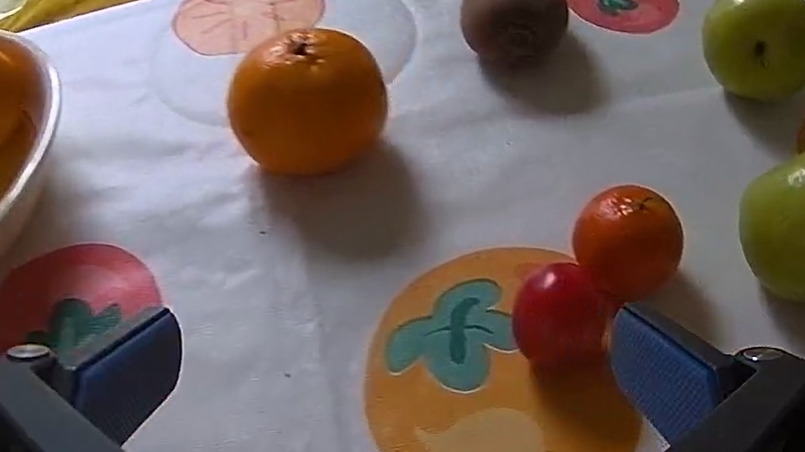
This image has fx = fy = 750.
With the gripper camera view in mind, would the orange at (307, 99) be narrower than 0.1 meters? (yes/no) yes
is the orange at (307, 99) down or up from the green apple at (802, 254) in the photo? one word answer up
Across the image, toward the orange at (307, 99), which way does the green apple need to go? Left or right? left
